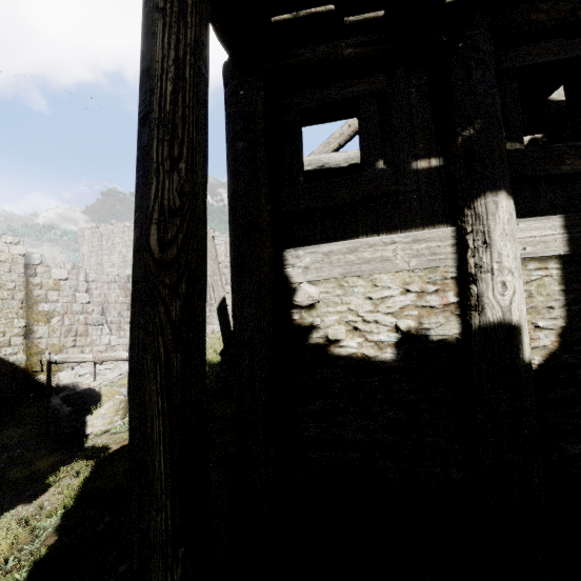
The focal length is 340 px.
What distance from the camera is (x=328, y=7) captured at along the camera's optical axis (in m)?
3.95

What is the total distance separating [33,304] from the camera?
1261 cm

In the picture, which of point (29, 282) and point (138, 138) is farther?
point (29, 282)

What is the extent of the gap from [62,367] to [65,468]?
8.77 metres

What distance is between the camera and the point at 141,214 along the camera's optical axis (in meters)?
1.90

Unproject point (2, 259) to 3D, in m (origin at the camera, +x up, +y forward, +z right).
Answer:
(1.07, 11.60, -10.20)

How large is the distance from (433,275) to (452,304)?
0.38 m

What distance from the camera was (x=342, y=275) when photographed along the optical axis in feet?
12.9

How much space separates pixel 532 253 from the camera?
3657 millimetres

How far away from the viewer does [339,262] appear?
3.94m

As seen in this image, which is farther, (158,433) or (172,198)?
(172,198)

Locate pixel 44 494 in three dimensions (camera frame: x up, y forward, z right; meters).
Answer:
(-3.61, 5.60, -4.36)

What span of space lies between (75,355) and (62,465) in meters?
3.05

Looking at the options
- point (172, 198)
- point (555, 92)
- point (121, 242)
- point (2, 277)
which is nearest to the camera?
point (172, 198)

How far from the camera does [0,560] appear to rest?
3814 millimetres

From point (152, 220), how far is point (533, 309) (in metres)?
3.81

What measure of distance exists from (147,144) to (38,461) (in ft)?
26.5

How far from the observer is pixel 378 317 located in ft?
12.7

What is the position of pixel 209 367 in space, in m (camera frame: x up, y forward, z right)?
(-3.06, 12.89, -3.17)

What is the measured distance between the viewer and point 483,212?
3.50m

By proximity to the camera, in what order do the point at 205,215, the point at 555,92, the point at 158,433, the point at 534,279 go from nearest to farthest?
the point at 158,433 → the point at 205,215 → the point at 534,279 → the point at 555,92

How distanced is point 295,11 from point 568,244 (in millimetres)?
3891
